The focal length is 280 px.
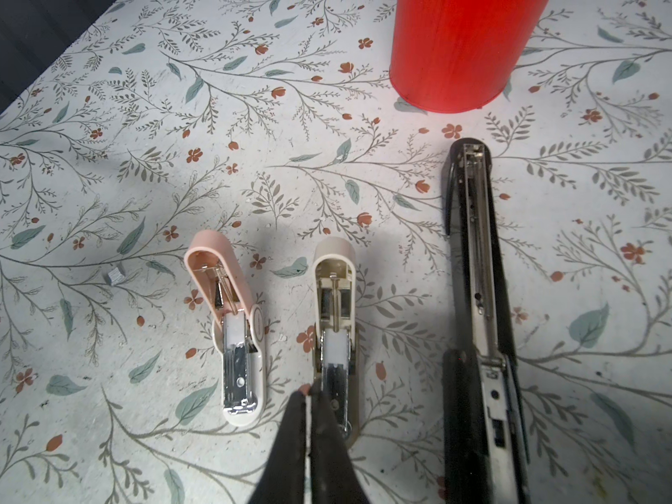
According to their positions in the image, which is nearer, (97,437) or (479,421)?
(479,421)

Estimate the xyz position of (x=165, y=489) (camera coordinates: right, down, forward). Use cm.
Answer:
(-10.2, 13.2, 16.1)

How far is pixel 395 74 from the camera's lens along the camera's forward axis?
267 mm

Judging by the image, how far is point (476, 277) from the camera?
0.575 ft

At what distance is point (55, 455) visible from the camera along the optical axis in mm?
168

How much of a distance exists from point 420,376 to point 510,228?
0.392 feet

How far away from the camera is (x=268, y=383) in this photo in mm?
181

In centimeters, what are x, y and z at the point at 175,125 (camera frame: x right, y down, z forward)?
(-16.8, -12.4, 27.6)

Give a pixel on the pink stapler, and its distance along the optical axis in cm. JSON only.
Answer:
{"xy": [234, 332], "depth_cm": 17.3}

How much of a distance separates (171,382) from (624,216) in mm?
327

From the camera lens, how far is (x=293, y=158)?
9.86 inches

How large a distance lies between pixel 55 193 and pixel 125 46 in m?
0.216

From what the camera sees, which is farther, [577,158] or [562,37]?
[562,37]

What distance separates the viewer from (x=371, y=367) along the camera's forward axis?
0.183 metres

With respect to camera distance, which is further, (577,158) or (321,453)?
(577,158)

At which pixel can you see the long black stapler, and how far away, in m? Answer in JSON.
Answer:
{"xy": [483, 305], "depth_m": 0.168}

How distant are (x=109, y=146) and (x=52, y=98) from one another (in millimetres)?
137

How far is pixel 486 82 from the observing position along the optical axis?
0.784ft

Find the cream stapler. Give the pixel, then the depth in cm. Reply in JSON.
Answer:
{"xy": [337, 314], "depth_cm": 16.0}

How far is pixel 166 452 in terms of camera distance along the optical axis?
0.168 meters
